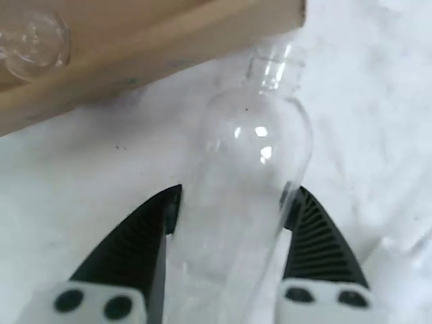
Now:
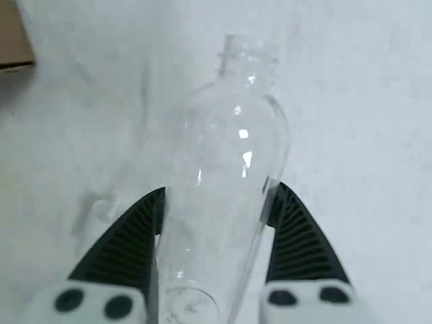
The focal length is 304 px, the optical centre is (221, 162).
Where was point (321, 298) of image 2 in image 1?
on the gripper
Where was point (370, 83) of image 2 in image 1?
out of view
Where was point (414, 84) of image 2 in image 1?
out of view
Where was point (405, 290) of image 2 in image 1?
out of view
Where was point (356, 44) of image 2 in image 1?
out of view
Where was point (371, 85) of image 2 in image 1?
out of view
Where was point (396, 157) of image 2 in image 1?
out of view
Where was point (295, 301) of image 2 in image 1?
on the gripper
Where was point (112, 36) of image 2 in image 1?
out of view
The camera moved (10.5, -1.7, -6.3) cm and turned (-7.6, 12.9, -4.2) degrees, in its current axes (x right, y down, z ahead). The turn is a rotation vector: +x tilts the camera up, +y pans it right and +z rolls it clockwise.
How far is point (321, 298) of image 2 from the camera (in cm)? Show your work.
Same point in image 1: it moves with the camera, so can't triangulate
Depth by eye ~ 7.7 cm
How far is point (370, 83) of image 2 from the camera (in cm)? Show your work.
Same point in image 1: out of view, so can't triangulate
Depth by eye ~ 18.0 cm
